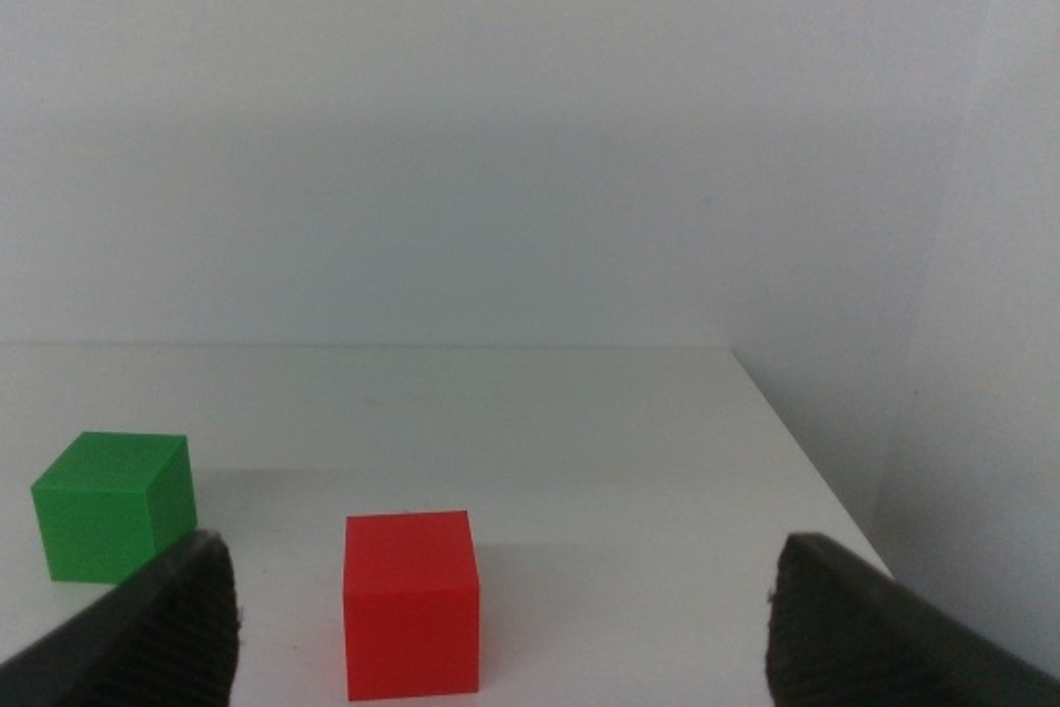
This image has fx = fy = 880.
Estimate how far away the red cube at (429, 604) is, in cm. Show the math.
Actual span: about 4.9 cm
Opposite edges: (342, 608), (479, 602)
Span in pixels = sqrt((479 - 342)^2 + (608 - 602)^2) = 137 px
Distance = focal length * actual span / span in pixels = 880 * 4.9 / 137 = 31.5 cm
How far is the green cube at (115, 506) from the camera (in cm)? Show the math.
Actual span: about 6.8 cm
Opposite edges: (38, 514), (192, 499)
Span in pixels = sqrt((192 - 38)^2 + (514 - 499)^2) = 155 px
Distance = focal length * actual span / span in pixels = 880 * 6.8 / 155 = 38.6 cm
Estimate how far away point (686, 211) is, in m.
0.619
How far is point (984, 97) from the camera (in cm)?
57.1
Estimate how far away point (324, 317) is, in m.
0.651
